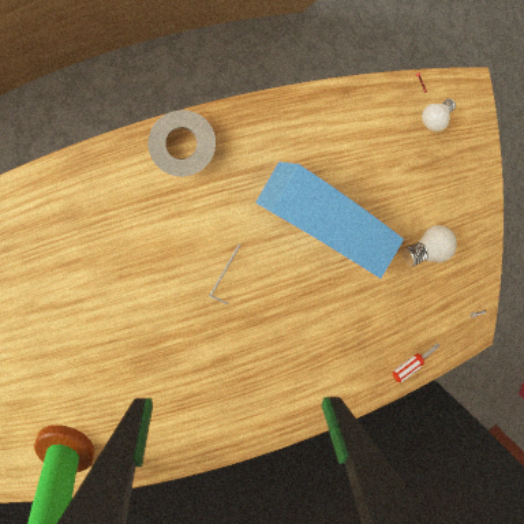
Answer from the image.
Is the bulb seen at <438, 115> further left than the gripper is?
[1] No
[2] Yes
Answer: [1] No
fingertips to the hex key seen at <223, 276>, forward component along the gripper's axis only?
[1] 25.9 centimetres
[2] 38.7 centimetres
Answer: [1] 25.9 centimetres
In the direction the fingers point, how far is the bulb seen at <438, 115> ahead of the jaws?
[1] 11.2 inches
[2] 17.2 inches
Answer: [1] 11.2 inches
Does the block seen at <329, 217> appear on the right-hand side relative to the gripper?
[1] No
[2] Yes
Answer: [2] Yes
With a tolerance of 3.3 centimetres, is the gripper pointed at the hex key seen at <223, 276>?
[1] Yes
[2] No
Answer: [2] No
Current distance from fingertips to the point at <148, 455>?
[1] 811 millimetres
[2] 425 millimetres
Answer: [2] 425 millimetres
